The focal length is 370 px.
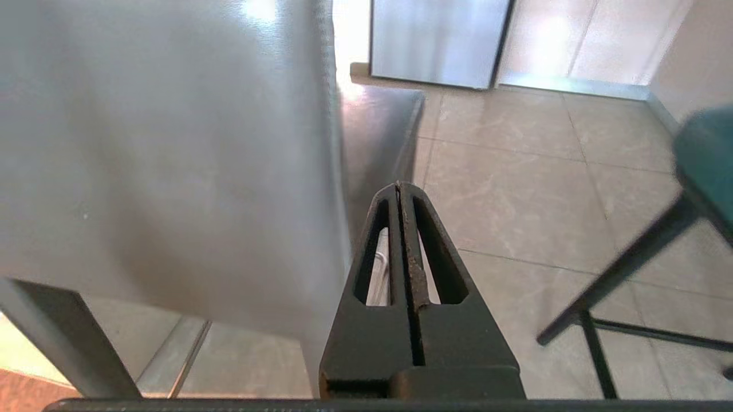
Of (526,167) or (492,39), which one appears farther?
(492,39)

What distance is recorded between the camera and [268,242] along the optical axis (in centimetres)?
22.3

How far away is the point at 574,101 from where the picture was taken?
1894 mm

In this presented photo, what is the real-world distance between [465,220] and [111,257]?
1.058 meters

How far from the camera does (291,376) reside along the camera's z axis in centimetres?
80.4

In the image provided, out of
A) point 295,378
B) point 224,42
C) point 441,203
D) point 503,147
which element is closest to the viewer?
point 224,42

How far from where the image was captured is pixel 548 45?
5.926 feet

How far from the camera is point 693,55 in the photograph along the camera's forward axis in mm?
1553

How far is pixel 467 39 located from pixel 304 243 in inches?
72.39

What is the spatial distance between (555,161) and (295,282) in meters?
1.483

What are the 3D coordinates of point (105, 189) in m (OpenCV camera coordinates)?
(-0.153, -0.011, 0.213)

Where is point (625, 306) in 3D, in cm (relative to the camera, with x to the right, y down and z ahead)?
(67.6, 26.2, 96.7)

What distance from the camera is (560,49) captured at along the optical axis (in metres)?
1.805

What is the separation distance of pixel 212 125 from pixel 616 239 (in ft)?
4.308

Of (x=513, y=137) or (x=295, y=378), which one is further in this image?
(x=513, y=137)

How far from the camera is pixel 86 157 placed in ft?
0.640

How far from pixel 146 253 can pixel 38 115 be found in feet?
0.346

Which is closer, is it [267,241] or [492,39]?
[267,241]

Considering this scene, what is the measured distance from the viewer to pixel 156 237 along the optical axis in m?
0.240

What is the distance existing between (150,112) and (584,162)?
163.6 centimetres

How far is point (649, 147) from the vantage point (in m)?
1.575

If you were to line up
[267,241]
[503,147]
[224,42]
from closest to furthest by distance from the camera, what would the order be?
1. [224,42]
2. [267,241]
3. [503,147]

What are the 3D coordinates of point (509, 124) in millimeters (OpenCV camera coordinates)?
(644, -383, 1690)
